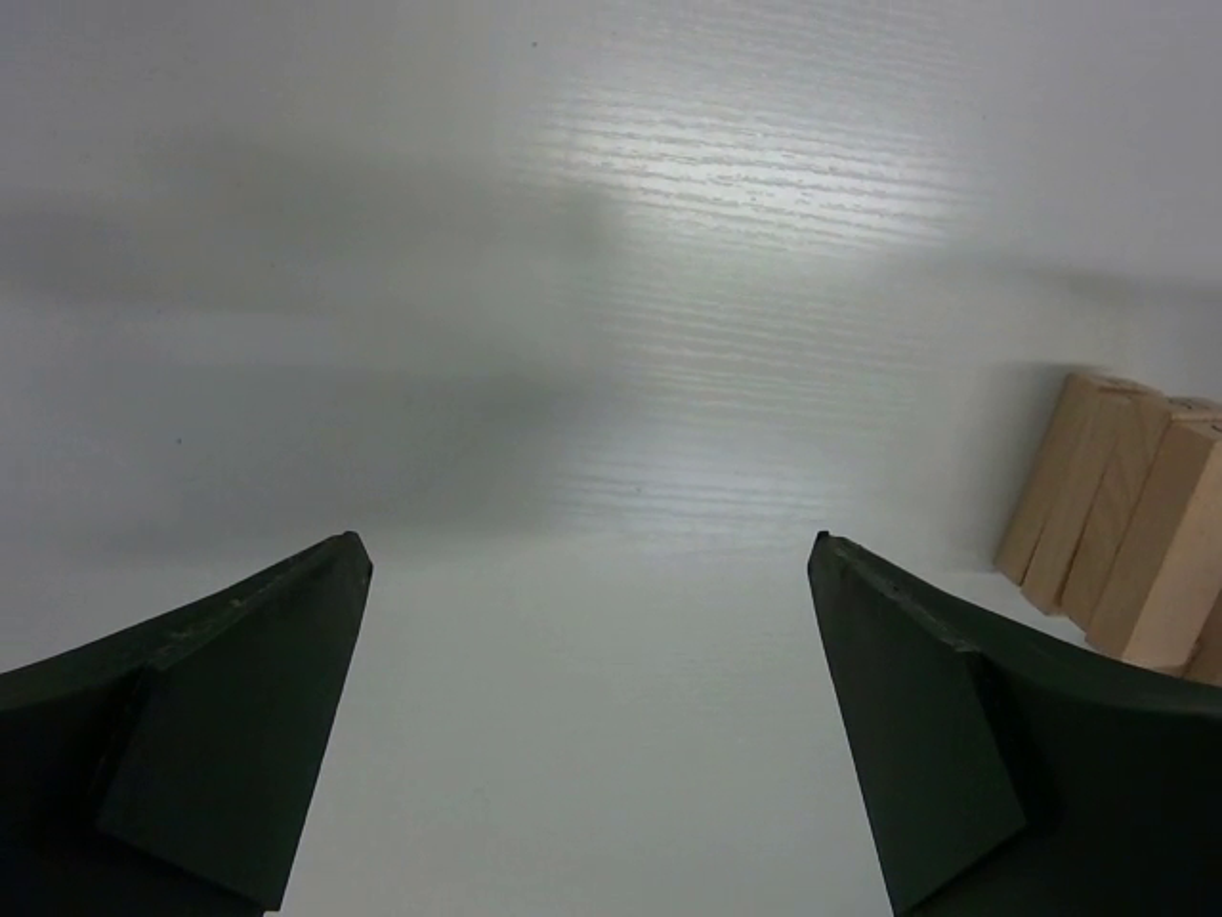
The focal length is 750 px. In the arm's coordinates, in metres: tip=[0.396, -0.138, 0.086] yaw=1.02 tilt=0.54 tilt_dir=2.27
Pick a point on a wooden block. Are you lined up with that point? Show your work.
Wooden block: pixel (1148, 419)
Going straight down, the gripper lands at: (545, 429)
Error right in the picture ≈ 0.171 m
Error up in the picture ≈ 0.003 m
Picture right, in the arm's axes = (cos(yaw), sin(yaw)) = (cos(1.02), sin(1.02)) = (0.523, 0.852)
Picture up, in the arm's axes = (-sin(yaw), cos(yaw)) = (-0.852, 0.523)
Move = error right × picture right + error up × picture up = 0.171 × (0.523, 0.852) + 0.003 × (-0.852, 0.523) = (0.087, 0.147) m
Goal = tip + move = (0.396, -0.138) + (0.087, 0.147) = (0.483, 0.009) m
Length of the move = √(0.087² + 0.147²) = 0.171 m
Lined up (within 0.02 m)? 0.171 ≥ 0.02, so no
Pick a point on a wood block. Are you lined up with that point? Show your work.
Wood block: pixel (1089, 463)
Going straight down, the gripper lands at: (545, 429)
Error right in the picture ≈ 0.168 m
Error up in the picture ≈ -0.015 m
Picture right, in the arm's axes = (cos(yaw), sin(yaw)) = (cos(1.02), sin(1.02)) = (0.523, 0.852)
Picture up, in the arm's axes = (-sin(yaw), cos(yaw)) = (-0.852, 0.523)
Move = error right × picture right + error up × picture up = 0.168 × (0.523, 0.852) + (-0.015) × (-0.852, 0.523) = (0.101, 0.135) m
Goal = tip + move = (0.396, -0.138) + (0.101, 0.135) = (0.497, -0.003) m
Length of the move = √(0.101² + 0.135²) = 0.169 m
Lined up (within 0.02 m)? 0.169 ≥ 0.02, so no
